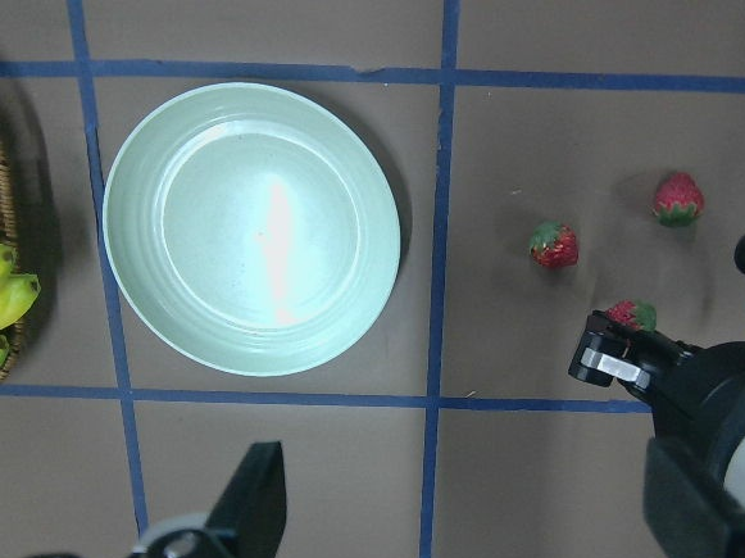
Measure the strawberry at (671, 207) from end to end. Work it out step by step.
True span ≈ 3.2 cm
Opposite edges: (659, 220), (695, 184)
Apparent span = √((695 − 659)² + (220 − 184)²) = 51 px
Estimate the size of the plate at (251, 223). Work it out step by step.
True span ≈ 19.7 cm
Opposite edges: (103, 229), (398, 229)
Apparent span = 398 − 103 = 295 px
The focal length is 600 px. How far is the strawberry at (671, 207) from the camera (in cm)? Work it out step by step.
Distance from the camera = focal length × true span ÷ apparent span = 600 × 3.2 ÷ 51 = 37.6 cm
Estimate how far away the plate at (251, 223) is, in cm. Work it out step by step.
Distance from the camera = focal length × true span ÷ apparent span = 600 × 19.7 ÷ 295 = 40.1 cm
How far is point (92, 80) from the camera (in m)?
0.394
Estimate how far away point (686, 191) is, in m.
0.394
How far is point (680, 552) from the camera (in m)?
0.124
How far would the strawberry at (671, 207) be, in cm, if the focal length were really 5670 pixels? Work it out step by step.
Distance from the camera = focal length × true span ÷ apparent span = 5670 × 3.2 ÷ 51 = 355.8 cm
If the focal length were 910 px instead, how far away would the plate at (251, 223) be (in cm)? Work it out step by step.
Distance from the camera = focal length × true span ÷ apparent span = 910 × 19.7 ÷ 295 = 60.8 cm
